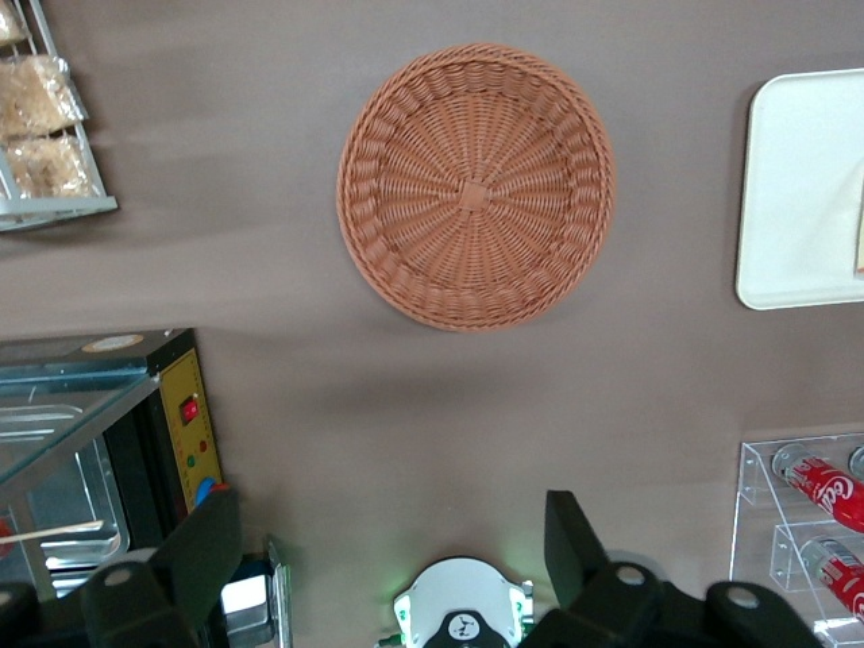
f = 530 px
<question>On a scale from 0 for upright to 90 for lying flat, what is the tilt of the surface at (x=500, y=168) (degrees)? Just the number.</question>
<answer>89</answer>
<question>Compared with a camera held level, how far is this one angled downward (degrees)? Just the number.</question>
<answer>74</answer>
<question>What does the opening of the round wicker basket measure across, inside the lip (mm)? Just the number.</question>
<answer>273</answer>
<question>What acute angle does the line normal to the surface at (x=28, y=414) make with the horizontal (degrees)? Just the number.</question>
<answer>3</answer>
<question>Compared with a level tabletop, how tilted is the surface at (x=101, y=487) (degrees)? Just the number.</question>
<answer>10</answer>
